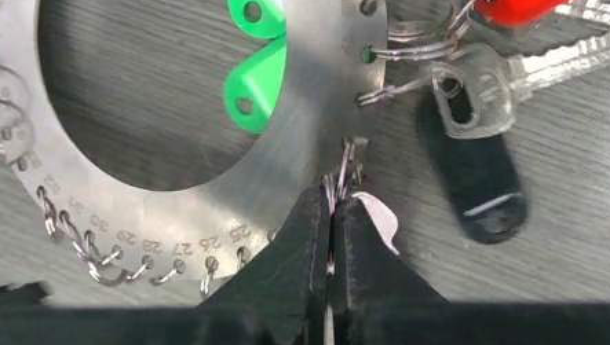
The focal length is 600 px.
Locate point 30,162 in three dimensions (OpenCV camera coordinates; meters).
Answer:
(-0.089, -0.003, 0.200)

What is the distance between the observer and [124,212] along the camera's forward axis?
7.60 inches

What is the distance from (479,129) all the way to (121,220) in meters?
0.11

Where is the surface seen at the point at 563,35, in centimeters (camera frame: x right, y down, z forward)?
(6.9, -3.7, 15.2)

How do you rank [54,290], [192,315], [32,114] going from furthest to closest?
[54,290]
[32,114]
[192,315]

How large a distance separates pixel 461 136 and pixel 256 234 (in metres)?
0.07

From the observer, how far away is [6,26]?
0.626 ft

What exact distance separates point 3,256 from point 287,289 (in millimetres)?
181

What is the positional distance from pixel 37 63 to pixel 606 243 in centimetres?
18.1

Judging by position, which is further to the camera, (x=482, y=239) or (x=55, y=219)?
(x=55, y=219)

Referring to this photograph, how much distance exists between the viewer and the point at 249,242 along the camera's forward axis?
0.18 metres

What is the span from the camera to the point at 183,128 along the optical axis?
0.632 ft

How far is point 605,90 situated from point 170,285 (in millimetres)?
151

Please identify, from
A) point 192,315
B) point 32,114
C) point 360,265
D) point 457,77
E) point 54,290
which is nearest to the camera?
point 192,315

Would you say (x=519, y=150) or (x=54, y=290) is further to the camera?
(x=54, y=290)

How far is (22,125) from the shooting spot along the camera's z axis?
19.8 cm

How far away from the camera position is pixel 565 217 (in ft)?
0.55

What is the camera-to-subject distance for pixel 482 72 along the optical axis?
0.15 meters

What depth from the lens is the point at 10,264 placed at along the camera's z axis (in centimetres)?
23.1

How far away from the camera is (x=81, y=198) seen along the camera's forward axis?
7.76 inches

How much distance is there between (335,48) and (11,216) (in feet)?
0.46

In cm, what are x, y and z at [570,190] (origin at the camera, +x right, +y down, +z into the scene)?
(7.5, 0.5, 16.4)

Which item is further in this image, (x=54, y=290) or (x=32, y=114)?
(x=54, y=290)
